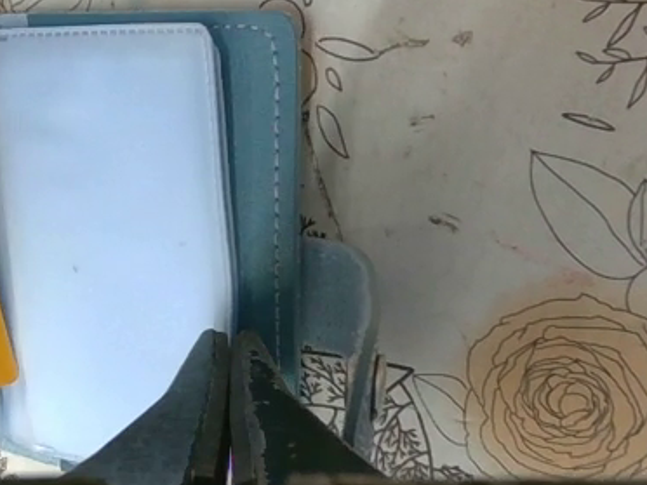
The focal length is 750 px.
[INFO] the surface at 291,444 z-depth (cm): 8.7
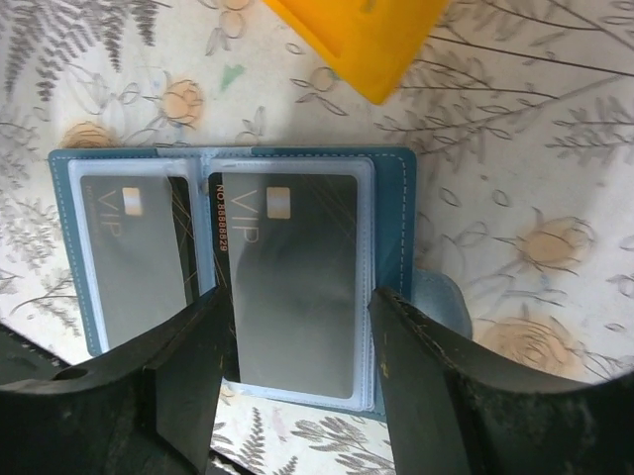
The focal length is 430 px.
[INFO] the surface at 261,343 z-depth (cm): 16.5
